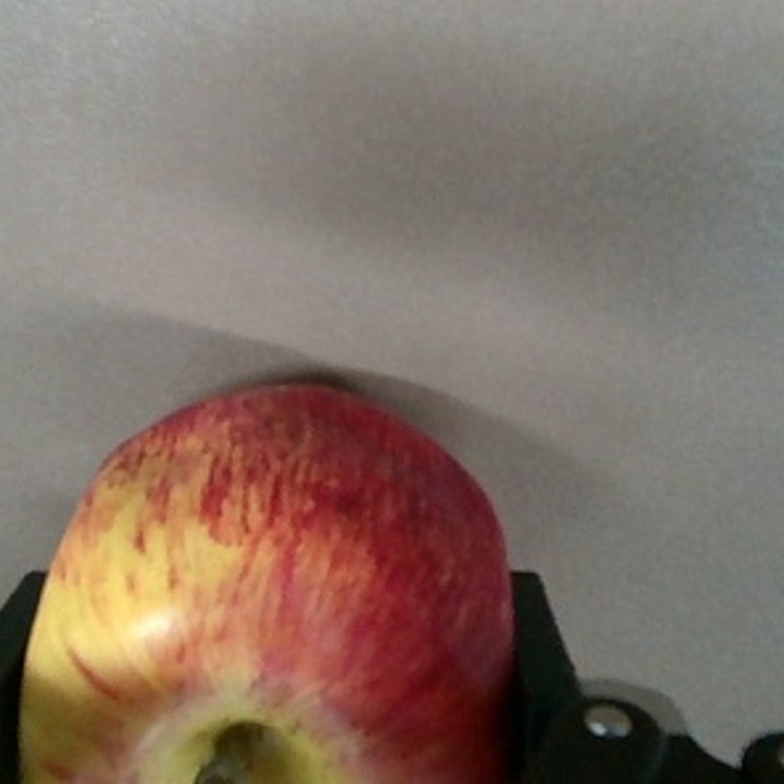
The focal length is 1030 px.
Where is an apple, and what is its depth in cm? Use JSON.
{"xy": [267, 666], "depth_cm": 11.4}
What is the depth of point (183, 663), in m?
0.114
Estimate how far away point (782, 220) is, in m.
0.164
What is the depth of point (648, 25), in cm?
15.8
